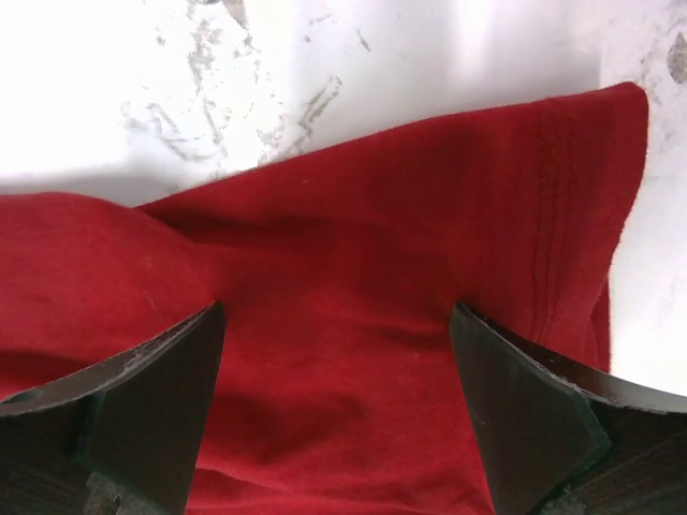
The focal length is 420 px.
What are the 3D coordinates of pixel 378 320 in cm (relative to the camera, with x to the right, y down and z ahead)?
(1.3, 2.2, 14.8)

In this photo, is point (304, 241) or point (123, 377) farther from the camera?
point (304, 241)

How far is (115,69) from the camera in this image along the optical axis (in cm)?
13.5

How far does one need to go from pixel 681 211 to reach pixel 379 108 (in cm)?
10.0

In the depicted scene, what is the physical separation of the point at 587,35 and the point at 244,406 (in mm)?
169

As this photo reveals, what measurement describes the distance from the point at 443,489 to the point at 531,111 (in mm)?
151

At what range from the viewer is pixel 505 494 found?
103 mm

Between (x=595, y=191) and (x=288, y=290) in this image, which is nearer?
(x=595, y=191)

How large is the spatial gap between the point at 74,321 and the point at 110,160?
0.209 ft

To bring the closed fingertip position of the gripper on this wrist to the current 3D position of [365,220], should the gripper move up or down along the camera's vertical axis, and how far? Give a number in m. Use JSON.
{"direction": "up", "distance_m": 0.033}

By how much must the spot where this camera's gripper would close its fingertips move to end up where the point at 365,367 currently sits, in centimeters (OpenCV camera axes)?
(1.1, 2.0, 0.7)

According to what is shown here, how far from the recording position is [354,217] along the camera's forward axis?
0.447 feet

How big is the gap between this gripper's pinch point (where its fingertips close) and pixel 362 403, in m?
0.039

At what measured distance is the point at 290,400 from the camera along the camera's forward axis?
0.542 ft

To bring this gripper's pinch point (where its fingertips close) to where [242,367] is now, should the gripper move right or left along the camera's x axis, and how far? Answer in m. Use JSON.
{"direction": "left", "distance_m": 0.036}

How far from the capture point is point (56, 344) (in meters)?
0.164

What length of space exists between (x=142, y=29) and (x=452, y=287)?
129 mm

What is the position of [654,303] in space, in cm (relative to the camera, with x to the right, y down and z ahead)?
(10.7, 1.5, 14.3)

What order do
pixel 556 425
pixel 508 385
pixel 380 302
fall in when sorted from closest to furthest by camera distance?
1. pixel 556 425
2. pixel 508 385
3. pixel 380 302

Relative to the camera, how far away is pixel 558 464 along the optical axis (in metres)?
0.077

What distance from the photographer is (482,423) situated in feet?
0.391

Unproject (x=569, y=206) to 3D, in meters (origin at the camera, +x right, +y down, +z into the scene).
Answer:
(0.068, -0.015, 0.124)

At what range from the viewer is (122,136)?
0.470 ft

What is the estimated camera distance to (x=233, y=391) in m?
0.165

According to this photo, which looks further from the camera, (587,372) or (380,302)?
(380,302)

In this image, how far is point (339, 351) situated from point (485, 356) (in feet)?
0.185

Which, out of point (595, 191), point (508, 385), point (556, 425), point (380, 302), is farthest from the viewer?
point (380, 302)
